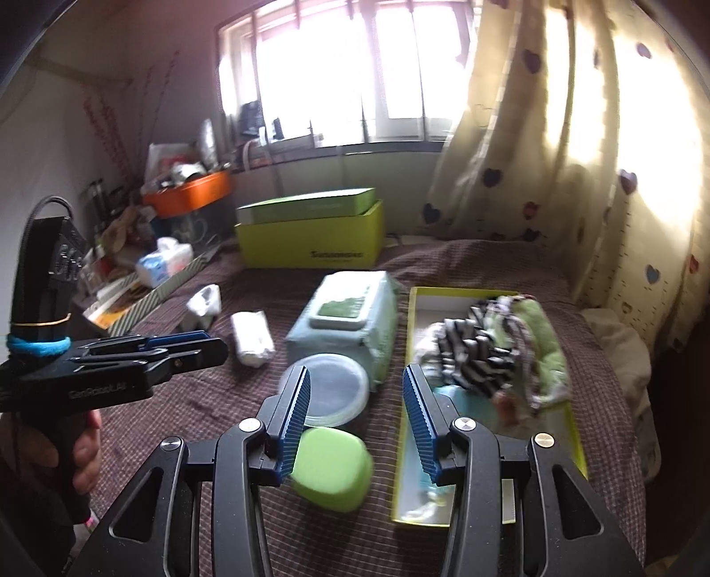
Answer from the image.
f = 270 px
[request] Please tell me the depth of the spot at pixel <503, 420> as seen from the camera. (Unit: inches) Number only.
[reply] 7.5
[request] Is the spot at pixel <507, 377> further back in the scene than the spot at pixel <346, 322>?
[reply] no
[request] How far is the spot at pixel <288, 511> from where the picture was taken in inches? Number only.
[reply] 6.6
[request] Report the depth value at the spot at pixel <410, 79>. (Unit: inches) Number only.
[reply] 18.4
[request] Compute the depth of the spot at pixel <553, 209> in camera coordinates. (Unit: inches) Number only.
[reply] 18.5
